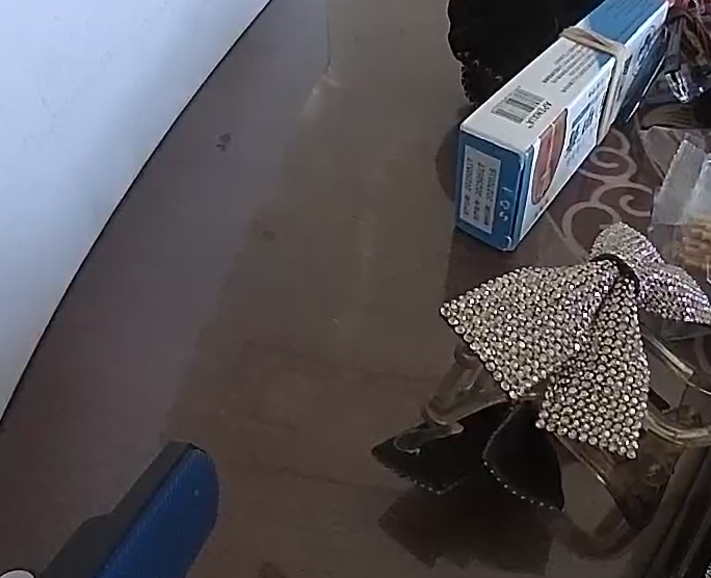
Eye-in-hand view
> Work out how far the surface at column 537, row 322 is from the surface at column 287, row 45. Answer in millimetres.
227 mm
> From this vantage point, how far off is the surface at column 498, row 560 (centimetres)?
14.1 cm
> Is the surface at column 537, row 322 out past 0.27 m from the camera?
nope
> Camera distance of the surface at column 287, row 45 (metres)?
0.294 m
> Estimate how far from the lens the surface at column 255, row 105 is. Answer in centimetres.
26.2 cm
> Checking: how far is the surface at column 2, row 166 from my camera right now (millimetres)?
155 mm
